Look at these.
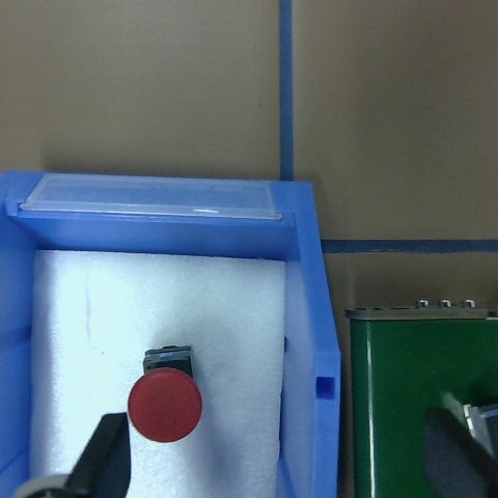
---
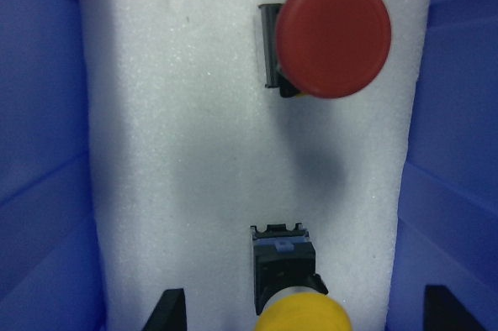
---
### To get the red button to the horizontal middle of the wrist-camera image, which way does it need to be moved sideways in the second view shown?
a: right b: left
b

